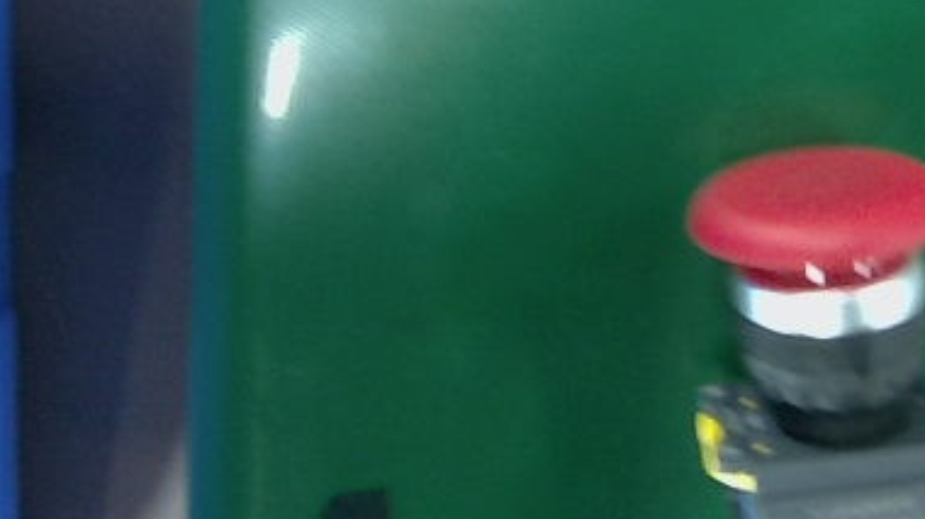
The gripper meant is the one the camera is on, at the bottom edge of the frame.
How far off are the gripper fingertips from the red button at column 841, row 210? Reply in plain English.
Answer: The red button at column 841, row 210 sits 5.1 cm from the gripper's fingertips.
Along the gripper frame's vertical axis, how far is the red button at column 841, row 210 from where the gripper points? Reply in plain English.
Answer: The gripper's vertical error to the red button at column 841, row 210, expressed in its own frame, is 3.9 cm up.
